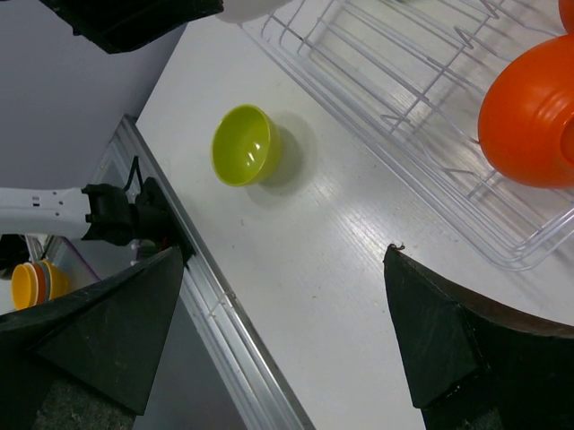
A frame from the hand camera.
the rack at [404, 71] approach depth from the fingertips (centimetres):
30.5
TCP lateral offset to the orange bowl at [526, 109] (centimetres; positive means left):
-16.0
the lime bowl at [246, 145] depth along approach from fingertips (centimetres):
32.7
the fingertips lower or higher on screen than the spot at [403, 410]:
higher
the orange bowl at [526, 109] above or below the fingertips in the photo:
above
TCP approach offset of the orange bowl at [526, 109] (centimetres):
12.3
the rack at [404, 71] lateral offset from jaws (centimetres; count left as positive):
-13.0
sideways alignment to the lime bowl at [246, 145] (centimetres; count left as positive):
6.8
